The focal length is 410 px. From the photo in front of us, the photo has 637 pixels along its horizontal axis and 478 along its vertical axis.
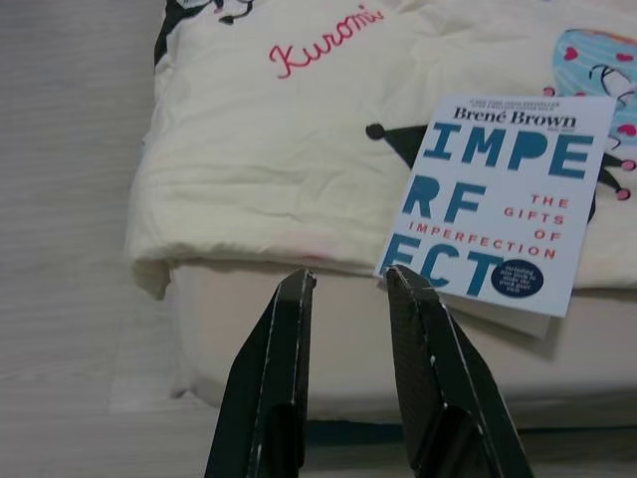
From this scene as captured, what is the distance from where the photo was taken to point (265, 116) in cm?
38.4

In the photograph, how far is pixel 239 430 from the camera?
0.06 metres

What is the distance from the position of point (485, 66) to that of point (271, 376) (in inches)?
15.31

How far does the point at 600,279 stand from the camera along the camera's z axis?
0.32 meters

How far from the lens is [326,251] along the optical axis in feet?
1.12

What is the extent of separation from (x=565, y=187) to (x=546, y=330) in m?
0.11

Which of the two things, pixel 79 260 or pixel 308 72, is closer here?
pixel 308 72

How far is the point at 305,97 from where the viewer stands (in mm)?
388

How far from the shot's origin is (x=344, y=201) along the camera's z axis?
0.35 metres

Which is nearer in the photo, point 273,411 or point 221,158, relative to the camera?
point 273,411

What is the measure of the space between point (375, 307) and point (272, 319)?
10.69 inches

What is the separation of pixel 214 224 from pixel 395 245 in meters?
0.16

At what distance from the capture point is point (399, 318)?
0.10m

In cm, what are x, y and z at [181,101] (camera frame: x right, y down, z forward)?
(-14.3, -13.6, 41.3)

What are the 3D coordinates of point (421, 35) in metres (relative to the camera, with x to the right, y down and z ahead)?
(0.102, -0.202, 0.410)

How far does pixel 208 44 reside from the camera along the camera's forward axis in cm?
44.1

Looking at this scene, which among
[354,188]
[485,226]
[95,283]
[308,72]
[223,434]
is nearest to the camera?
[223,434]

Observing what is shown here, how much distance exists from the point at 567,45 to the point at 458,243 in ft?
0.75

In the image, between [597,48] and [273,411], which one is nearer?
[273,411]

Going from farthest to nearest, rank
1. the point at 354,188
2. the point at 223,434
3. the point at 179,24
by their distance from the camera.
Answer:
the point at 179,24 > the point at 354,188 > the point at 223,434

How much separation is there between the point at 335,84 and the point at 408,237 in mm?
168

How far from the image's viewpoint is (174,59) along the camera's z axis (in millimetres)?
471

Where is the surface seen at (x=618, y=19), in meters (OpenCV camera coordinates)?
(0.292, -0.211, 0.398)
